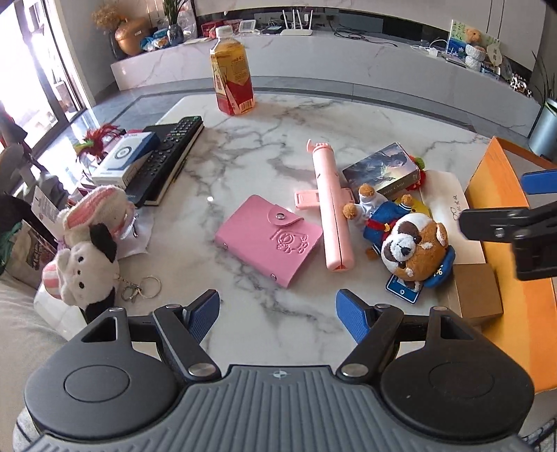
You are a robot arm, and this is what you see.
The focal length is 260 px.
point (358, 200) camera distance ... 30.2 cm
point (355, 21) camera distance ... 126.1 cm
point (239, 253) camera distance ... 27.0 cm
point (217, 248) camera distance ... 29.5 cm
point (347, 107) camera distance ... 47.0 cm
point (279, 17) camera distance ... 131.2 cm
measured depth of point (404, 218) ... 23.5 cm
point (404, 218) ↔ point (239, 253) distance ... 17.2 cm
